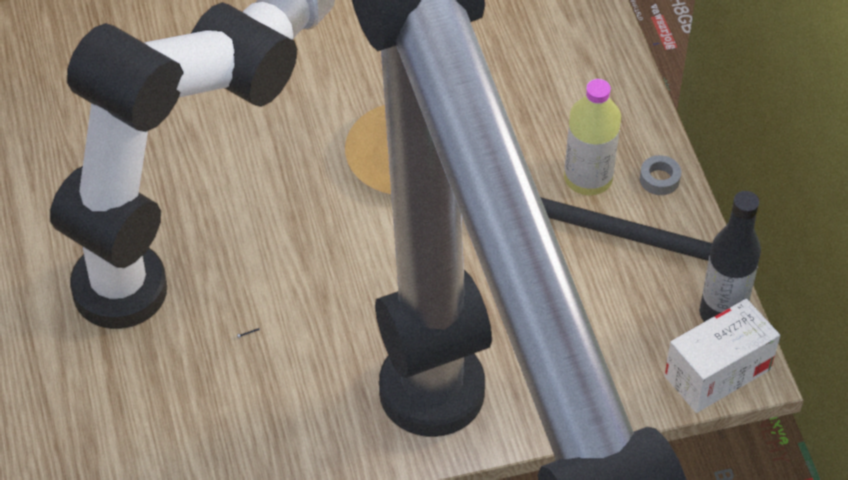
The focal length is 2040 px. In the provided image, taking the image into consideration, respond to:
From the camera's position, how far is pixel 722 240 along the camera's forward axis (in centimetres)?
247.8

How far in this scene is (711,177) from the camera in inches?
136.00

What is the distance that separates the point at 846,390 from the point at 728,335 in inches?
23.13

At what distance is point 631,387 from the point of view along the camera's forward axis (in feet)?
8.34

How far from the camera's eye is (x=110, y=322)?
257.3cm

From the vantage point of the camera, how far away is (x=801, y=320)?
315.0 centimetres

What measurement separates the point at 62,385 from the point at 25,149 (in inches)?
15.33

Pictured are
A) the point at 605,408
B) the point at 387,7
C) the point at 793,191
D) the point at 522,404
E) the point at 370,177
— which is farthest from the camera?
the point at 793,191

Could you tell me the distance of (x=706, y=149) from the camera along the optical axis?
345.1 centimetres

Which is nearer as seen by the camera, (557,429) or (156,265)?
(557,429)

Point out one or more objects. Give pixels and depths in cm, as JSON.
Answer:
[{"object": "bottle", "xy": [732, 259], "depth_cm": 247.8}]

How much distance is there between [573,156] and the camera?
267.6 centimetres

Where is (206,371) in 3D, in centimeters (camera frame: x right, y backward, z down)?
(-27.2, -255.1, 16.4)

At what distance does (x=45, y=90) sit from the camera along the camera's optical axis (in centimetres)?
282.8

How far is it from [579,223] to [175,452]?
61.0 centimetres

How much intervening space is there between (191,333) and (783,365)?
2.451ft

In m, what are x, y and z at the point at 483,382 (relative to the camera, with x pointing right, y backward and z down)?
(0.073, -2.504, 0.175)

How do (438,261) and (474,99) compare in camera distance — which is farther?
(438,261)
